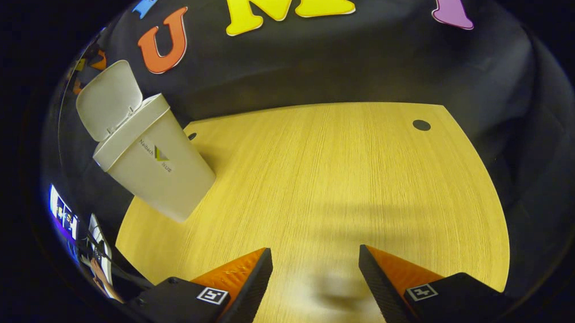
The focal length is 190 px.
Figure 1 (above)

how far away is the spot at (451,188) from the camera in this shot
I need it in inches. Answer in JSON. {"estimate_in": 10.0}
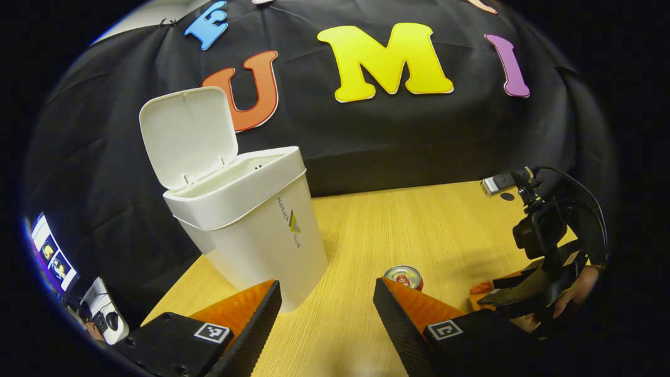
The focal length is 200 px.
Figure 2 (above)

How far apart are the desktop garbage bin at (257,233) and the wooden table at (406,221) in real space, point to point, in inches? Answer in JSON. {"estimate_in": 15.6}
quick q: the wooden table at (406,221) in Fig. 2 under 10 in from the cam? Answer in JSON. {"estimate": false}
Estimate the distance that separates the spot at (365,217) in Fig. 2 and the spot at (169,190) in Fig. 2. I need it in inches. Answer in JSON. {"estimate_in": 19.3}
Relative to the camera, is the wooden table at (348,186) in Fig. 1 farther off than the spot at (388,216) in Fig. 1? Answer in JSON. {"estimate": true}
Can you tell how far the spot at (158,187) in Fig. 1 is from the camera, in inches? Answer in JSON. {"estimate_in": 12.7}
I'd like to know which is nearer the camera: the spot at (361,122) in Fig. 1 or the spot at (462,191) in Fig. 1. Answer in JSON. {"estimate": "spot at (462,191) in Fig. 1"}
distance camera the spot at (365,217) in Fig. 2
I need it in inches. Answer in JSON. {"estimate_in": 22.1}
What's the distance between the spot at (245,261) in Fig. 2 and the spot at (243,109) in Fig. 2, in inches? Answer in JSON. {"estimate_in": 21.0}
